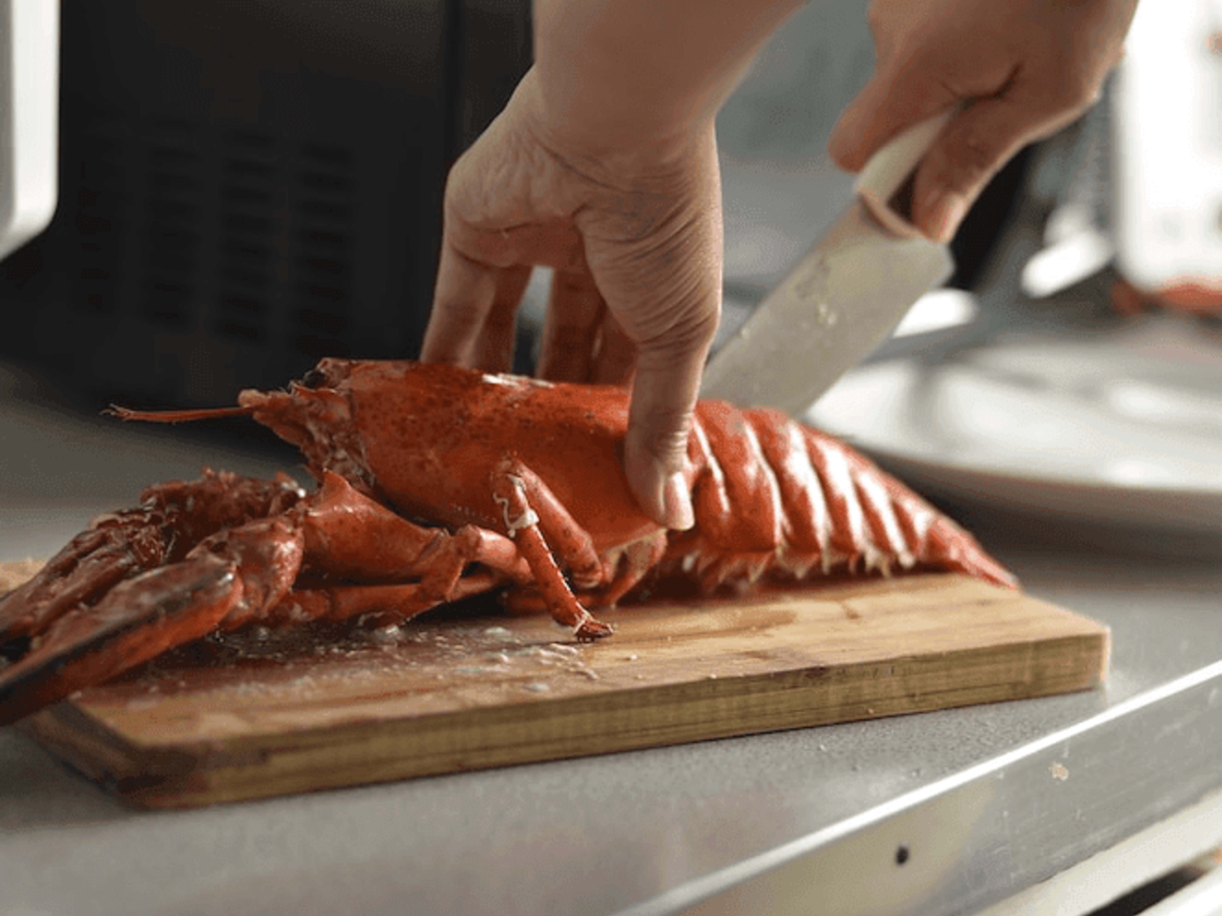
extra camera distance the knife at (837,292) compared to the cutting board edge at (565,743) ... 176mm
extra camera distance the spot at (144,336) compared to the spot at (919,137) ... 131mm
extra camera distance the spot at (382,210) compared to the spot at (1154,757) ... 149mm
